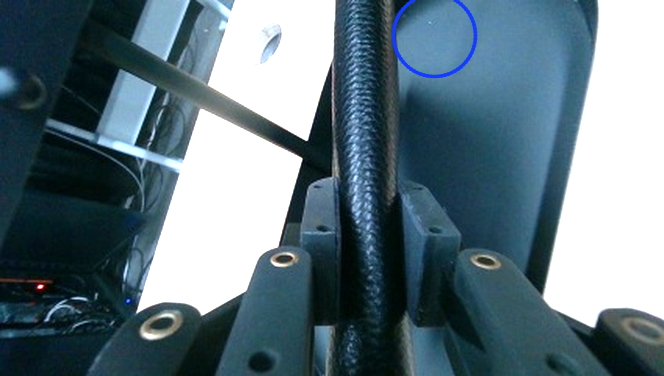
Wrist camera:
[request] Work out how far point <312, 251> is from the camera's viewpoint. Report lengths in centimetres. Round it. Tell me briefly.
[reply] Looks like 8 cm.
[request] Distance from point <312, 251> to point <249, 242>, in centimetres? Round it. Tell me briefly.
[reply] Just about 23 cm.
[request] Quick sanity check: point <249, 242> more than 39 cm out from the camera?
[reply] no
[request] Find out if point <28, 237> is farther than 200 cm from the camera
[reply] no
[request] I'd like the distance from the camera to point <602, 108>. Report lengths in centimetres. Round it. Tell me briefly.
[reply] About 17 cm from the camera.
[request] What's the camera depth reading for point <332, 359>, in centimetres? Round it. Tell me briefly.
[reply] I'd estimate 9 cm.
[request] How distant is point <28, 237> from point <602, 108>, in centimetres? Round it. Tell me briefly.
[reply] roughly 174 cm
